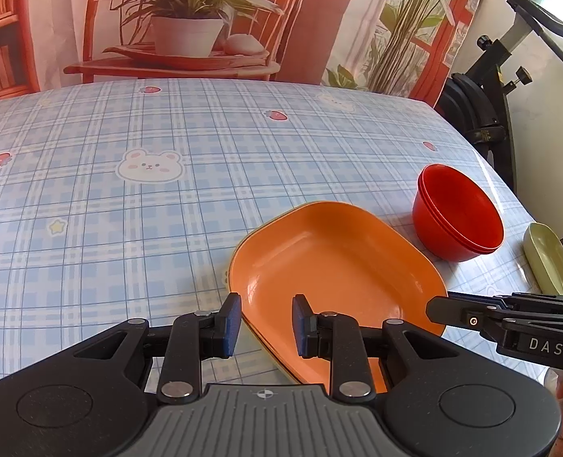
**Question:** What is the distance between the camera and the point at column 422, row 337? Say it as you would aloud.
**Answer:** Eighty-one millimetres.

**Question:** From the camera's point of view, which is nearer: the point at column 181, row 259 or the point at column 461, row 73?
**Answer:** The point at column 181, row 259.

**Question:** Depth of the point at column 24, row 89 from the viewer? Say it as you would aloud.
**Answer:** Three hundred seventy-eight millimetres.

**Question:** The point at column 368, row 265 is it farther from camera than the point at column 178, row 371? Reply YES or NO.
**Answer:** YES.

**Question:** Are the camera and the point at column 162, row 251 separated by more than 400 millimetres? Reply YES or NO.
**Answer:** NO.

**Question:** What is the Euclidean distance between the point at column 178, row 371 and the point at column 368, row 265? Say it as you would aloud.
**Answer:** One hundred ninety-one millimetres.

**Question:** Find the distance between the point at column 24, row 89 and the point at column 162, row 251. Say it as you would aloud.
**Answer:** Five hundred twenty-seven millimetres.

